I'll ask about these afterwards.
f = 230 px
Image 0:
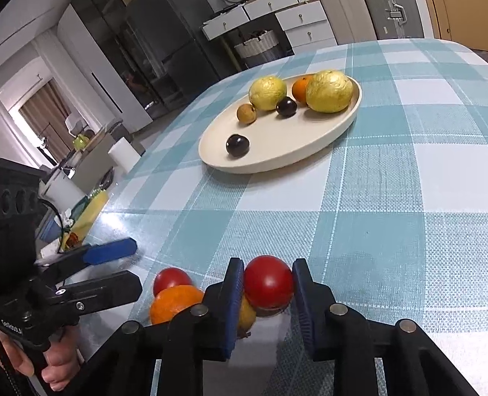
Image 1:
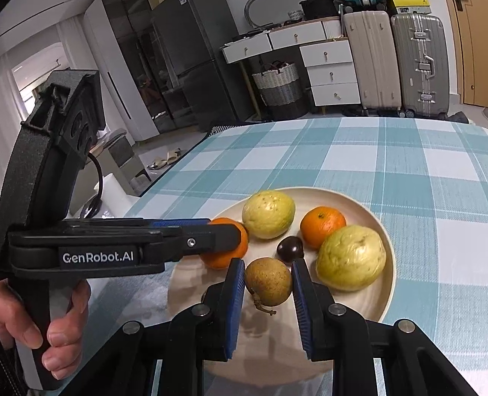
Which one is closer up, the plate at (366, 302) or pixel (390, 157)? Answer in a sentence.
It looks like the plate at (366, 302) is nearer.
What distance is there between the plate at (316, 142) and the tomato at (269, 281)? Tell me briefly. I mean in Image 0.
Best guess: 12.5 centimetres.
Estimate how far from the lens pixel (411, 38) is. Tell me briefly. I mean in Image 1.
89.3 centimetres.
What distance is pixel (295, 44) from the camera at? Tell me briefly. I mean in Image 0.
Close to 150.5 centimetres.
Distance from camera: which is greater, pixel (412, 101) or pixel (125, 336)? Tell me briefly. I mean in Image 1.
Farther: pixel (412, 101)
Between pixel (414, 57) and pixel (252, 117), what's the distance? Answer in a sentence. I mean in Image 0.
That's roughly 32.0 centimetres.
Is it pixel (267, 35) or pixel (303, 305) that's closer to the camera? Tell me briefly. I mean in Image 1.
Pixel (303, 305), I think.
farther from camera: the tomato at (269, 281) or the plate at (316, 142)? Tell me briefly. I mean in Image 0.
The plate, by depth.
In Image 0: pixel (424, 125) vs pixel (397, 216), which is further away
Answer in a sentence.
Pixel (424, 125) is deeper.
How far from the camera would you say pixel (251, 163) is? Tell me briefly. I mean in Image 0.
Looks like 20.2 centimetres.
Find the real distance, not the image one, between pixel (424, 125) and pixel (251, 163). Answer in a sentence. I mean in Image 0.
It comes to 17.3 centimetres.
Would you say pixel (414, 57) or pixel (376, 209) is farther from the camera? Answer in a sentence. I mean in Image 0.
I think pixel (414, 57).
